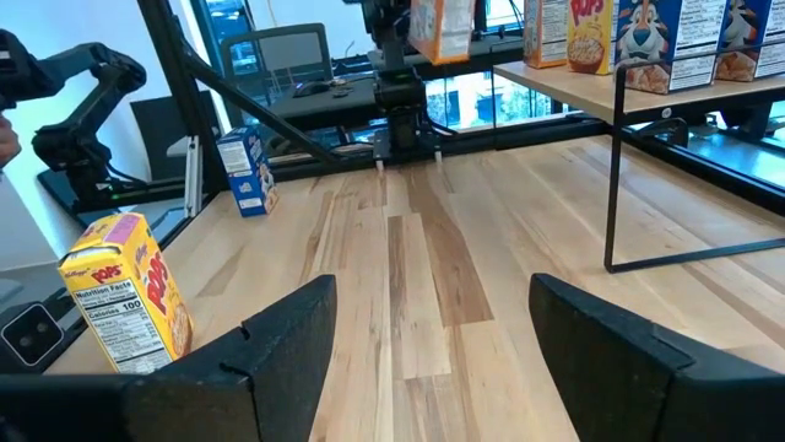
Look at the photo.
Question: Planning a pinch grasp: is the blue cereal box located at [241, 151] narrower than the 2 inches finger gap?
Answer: no

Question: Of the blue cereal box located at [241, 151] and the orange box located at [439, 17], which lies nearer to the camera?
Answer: the orange box

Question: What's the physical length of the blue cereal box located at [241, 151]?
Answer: about 5.1 inches

